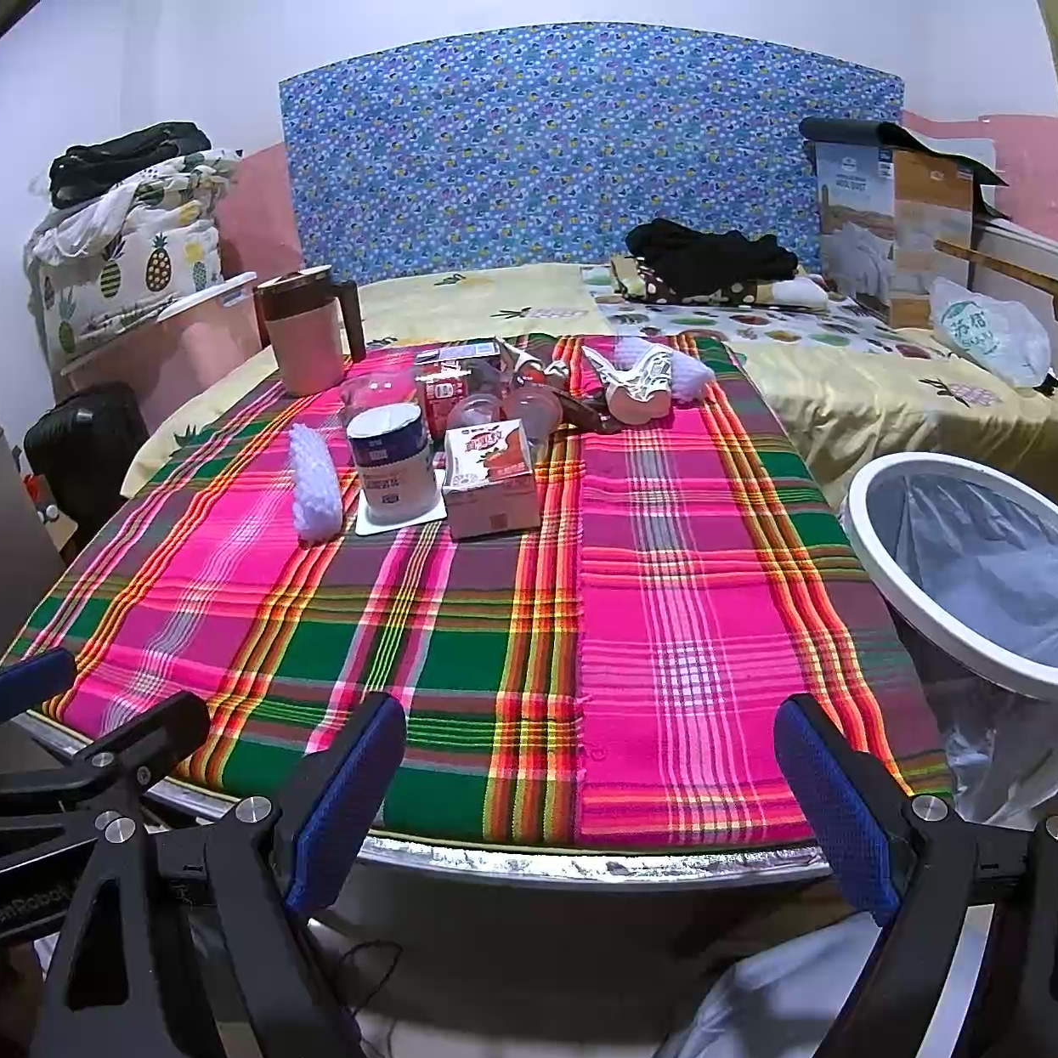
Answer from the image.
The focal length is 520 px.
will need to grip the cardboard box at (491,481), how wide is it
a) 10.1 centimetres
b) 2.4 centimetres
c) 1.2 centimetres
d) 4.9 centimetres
d

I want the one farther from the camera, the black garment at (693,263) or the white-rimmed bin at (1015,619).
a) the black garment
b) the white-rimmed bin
a

